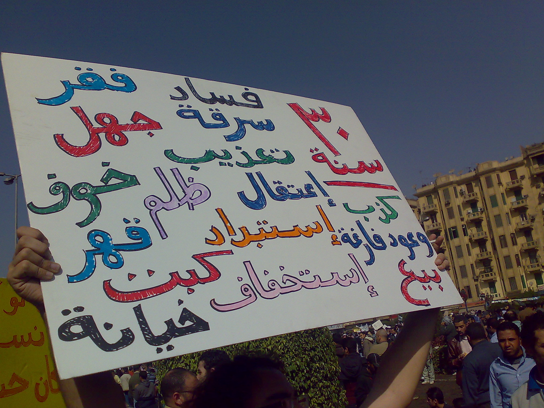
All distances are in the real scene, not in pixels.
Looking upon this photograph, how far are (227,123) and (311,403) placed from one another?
5.95 m

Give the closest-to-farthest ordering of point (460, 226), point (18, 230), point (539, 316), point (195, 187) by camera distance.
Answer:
1. point (18, 230)
2. point (195, 187)
3. point (539, 316)
4. point (460, 226)

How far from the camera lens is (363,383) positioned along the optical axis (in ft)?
23.4

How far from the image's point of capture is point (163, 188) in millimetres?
1854

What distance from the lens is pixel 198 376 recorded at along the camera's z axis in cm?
532

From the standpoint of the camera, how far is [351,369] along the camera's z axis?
24.3ft

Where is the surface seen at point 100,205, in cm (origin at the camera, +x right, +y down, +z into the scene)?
(-63, 1, 167)

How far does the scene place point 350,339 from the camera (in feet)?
28.0

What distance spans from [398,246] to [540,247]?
59.6m

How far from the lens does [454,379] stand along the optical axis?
47.1ft

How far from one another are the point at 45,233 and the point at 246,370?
87 centimetres

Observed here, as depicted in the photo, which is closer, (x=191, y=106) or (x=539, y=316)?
(x=191, y=106)

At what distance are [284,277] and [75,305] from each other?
0.78 metres

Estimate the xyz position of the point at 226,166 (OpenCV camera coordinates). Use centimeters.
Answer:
(-21, -17, 210)

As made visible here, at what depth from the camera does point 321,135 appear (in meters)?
2.70

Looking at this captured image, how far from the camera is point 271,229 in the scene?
197cm

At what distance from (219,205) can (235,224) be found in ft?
0.38

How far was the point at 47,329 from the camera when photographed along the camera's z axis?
1411mm

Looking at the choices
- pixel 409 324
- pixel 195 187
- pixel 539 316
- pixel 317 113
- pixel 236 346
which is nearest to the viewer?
pixel 195 187

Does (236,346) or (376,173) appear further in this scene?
(236,346)

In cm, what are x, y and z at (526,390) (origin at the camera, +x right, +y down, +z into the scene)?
(195, 143, 347)

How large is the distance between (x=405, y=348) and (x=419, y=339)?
0.09 meters

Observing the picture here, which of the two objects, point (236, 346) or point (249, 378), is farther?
point (236, 346)
